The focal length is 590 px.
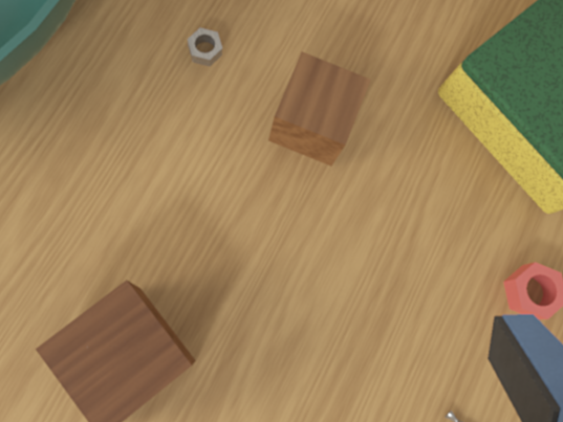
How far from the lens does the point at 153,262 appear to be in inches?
9.01

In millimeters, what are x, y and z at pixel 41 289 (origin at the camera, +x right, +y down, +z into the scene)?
(-91, 30, 222)

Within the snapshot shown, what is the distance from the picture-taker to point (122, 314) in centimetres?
19.0

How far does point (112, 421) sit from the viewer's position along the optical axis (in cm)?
18.3

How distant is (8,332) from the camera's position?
0.715 feet

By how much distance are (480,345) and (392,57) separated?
0.413ft

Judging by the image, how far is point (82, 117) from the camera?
0.24 m

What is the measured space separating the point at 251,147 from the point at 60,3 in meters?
0.09

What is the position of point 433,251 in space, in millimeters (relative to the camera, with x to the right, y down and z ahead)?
(62, 17, 241)

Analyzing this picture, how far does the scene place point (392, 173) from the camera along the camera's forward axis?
0.808 ft

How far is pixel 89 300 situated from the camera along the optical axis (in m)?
0.22

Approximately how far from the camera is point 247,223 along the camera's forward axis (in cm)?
23.6
